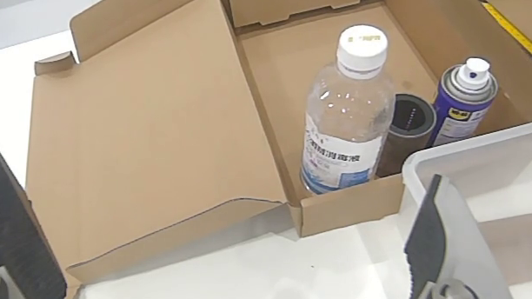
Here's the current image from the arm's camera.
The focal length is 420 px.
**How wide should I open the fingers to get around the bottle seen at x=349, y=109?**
5.9 centimetres

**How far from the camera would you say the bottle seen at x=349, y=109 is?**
28.5 centimetres

